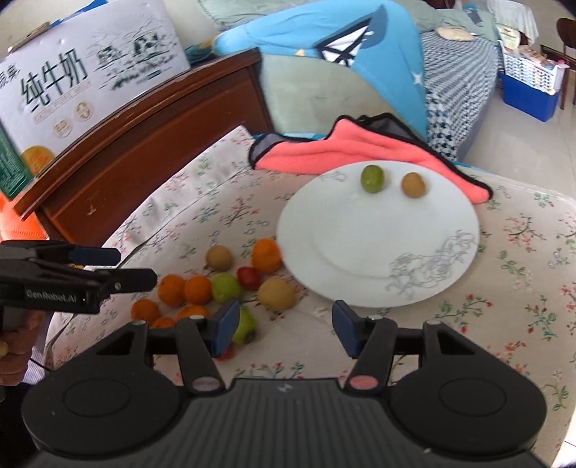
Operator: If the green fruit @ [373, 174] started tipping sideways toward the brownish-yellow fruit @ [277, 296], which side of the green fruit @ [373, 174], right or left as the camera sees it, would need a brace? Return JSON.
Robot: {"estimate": "left"}
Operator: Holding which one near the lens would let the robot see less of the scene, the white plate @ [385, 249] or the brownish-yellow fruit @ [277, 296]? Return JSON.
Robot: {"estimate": "the white plate"}
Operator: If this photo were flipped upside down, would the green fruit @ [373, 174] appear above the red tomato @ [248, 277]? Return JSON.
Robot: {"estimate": "no"}
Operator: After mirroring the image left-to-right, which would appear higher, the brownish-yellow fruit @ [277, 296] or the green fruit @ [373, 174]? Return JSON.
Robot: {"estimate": "the green fruit"}
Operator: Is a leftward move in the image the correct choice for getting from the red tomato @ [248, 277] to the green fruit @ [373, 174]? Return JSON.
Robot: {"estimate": "no"}
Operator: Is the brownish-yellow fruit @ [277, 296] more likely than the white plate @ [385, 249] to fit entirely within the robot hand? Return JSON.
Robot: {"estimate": "yes"}
